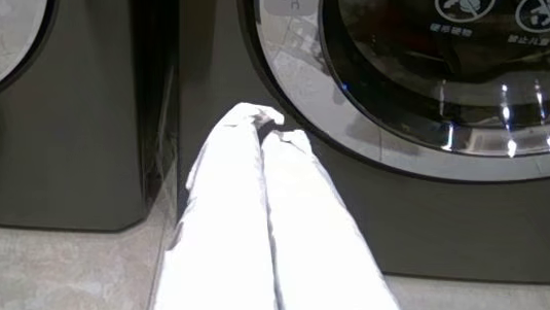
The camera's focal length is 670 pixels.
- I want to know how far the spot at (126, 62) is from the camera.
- 30.5 inches
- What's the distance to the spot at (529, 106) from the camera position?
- 31.3 inches
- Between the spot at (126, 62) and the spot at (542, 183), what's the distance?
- 21.2 inches
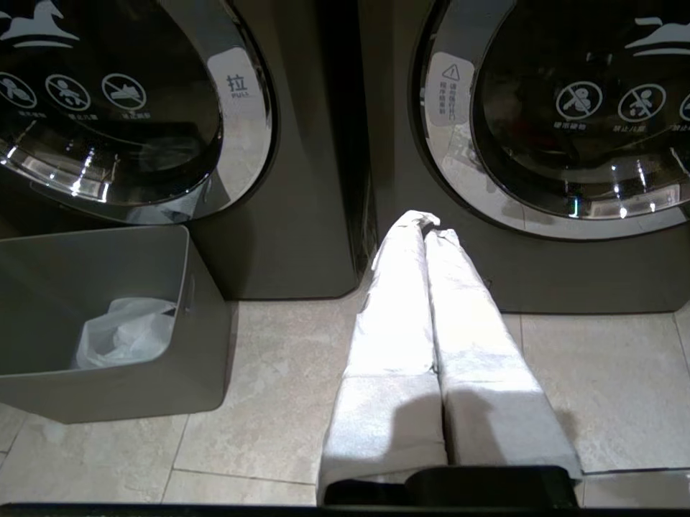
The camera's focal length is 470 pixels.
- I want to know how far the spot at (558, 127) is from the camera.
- 23.9 inches
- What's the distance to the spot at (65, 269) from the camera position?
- 37.1 inches
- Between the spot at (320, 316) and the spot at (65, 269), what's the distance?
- 20.1 inches
